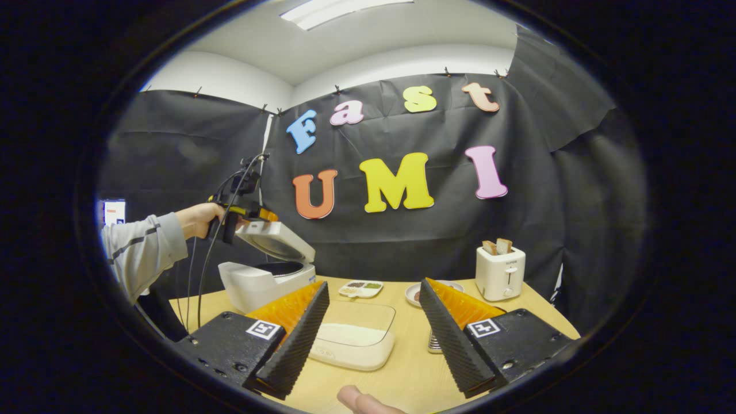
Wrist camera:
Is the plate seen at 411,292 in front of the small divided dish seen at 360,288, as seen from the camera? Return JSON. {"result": true}
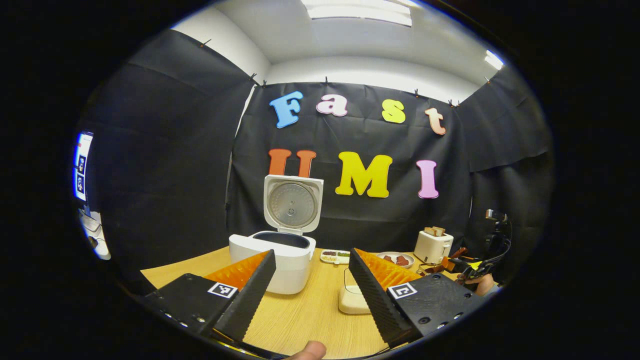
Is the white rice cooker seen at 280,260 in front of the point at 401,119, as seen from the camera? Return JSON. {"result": true}
